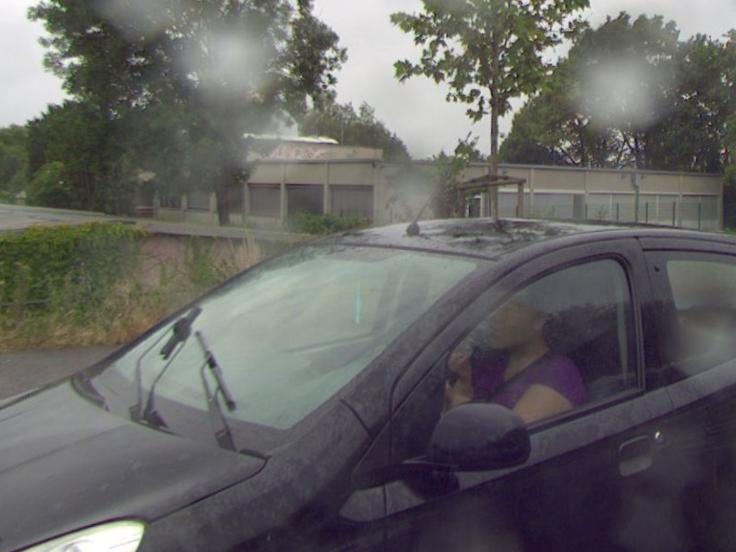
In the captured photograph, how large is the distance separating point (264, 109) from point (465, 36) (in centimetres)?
2405

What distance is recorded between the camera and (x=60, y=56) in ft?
120

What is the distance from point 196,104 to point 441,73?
26844 mm

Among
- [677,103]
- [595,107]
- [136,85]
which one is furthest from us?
[595,107]

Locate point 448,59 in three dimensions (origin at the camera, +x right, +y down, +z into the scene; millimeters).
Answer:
(1181, -3110, 13518)

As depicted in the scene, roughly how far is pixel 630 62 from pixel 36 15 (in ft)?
162

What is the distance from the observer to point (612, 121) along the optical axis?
70835 mm

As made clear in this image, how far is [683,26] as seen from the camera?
74162mm

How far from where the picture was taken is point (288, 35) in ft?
116

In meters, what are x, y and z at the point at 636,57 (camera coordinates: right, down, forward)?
(20.80, -16.29, 68.88)

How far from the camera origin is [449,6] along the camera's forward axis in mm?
10888

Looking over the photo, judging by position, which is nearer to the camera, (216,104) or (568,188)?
(216,104)

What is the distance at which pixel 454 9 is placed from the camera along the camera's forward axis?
432 inches

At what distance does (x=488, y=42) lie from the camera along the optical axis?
1169cm

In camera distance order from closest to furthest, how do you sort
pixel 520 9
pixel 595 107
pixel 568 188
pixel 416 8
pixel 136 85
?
1. pixel 520 9
2. pixel 416 8
3. pixel 136 85
4. pixel 568 188
5. pixel 595 107

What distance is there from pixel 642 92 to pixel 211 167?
48796 millimetres

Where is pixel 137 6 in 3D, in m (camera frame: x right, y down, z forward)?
(-7.98, -9.03, 32.62)

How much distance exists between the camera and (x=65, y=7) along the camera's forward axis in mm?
31918

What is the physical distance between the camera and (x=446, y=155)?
2864 cm

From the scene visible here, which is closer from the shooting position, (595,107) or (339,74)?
(339,74)

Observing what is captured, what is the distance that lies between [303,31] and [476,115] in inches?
1043

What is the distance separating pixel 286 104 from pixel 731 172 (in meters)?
34.4

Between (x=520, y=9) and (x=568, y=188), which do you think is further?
(x=568, y=188)
